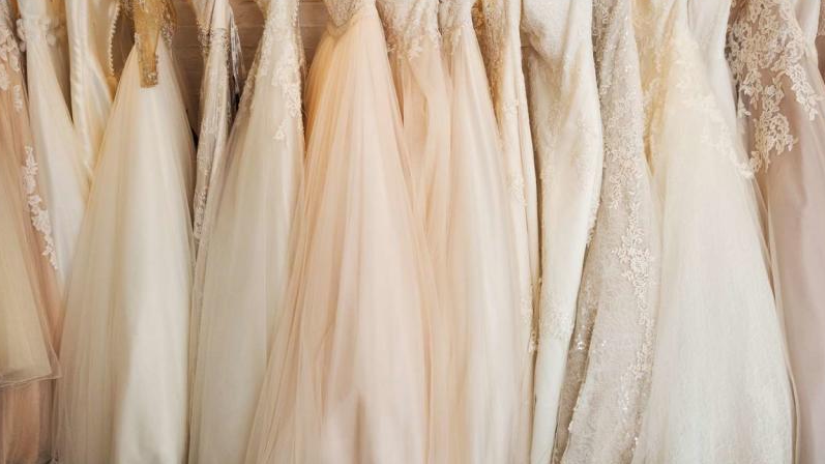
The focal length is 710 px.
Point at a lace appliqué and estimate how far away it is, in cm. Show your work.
Location: (38, 206)
Endpoints: (25, 146), (54, 268)
Size in pixels = √((54 − 25)² + (268 − 146)²) = 125 px
Real size ≈ 31.0 cm
Distance from the camera = focal length × real size ÷ size in pixels = 710 × 31.0 ÷ 125 = 176.1 cm
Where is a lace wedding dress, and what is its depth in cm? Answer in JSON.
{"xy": [511, 133], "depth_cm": 174.0}
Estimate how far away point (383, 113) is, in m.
1.66
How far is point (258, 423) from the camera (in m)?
1.58
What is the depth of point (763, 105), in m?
1.74
